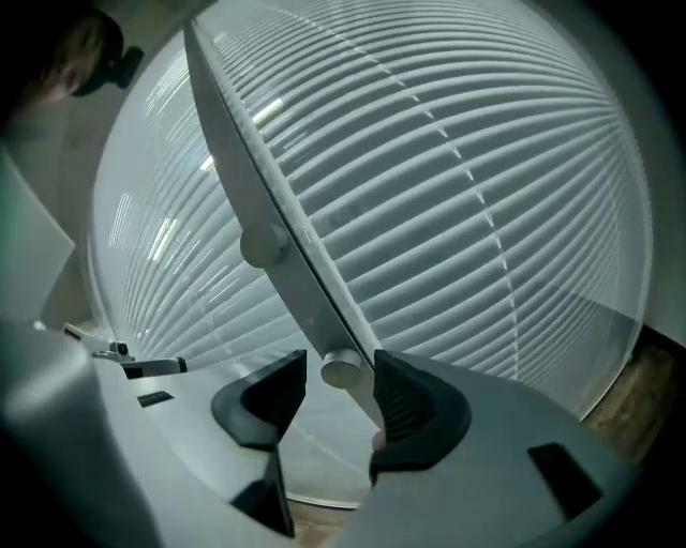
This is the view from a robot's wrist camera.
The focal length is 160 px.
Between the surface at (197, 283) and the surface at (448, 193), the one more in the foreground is the surface at (448, 193).
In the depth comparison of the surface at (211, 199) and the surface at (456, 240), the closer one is the surface at (456, 240).
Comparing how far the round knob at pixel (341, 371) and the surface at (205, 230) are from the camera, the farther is the surface at (205, 230).
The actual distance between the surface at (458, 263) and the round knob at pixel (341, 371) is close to 12.4 cm.
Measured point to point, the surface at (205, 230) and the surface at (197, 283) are 7.2 cm apart.
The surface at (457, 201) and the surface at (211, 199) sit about 24.3 cm from each other.
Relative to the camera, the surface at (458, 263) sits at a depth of 11.8 cm.
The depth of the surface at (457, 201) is 10.8 cm.
